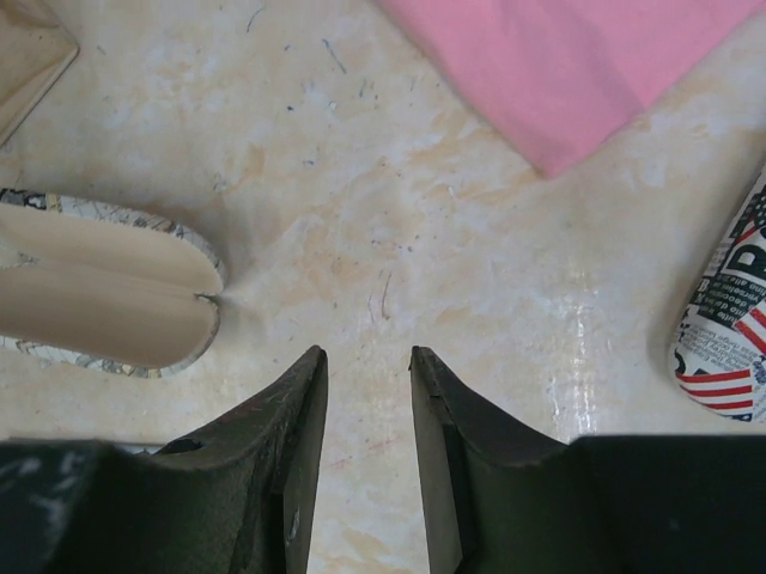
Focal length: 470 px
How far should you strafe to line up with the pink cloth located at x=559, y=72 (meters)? 0.09 meters to the right
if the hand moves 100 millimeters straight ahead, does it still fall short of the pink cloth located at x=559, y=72 yep
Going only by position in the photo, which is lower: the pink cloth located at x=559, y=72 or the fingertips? the fingertips
